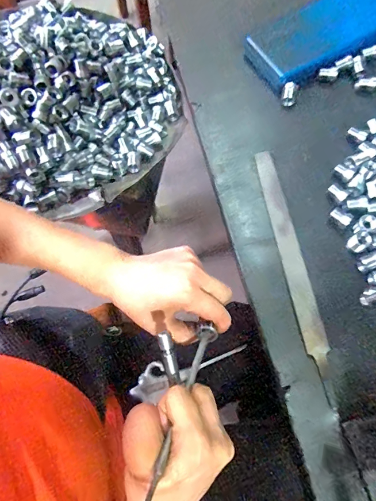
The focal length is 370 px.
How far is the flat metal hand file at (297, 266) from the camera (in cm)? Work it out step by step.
Opposite edges: (261, 153), (327, 377)
Real size: about 26.8 cm
Size in pixels = sqrt((327 - 261)^2 + (377 - 153)^2) = 234 px
Depth = focal length * real size / size in pixels = 370 * 26.8 / 234 = 42.4 cm
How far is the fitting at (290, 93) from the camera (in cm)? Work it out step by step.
Opposite edges: (292, 81), (286, 107)
Real size: about 3.5 cm
Size in pixels = sqrt((292 - 286)^2 + (107 - 81)^2) = 27 px
Depth = focal length * real size / size in pixels = 370 * 3.5 / 27 = 48.0 cm
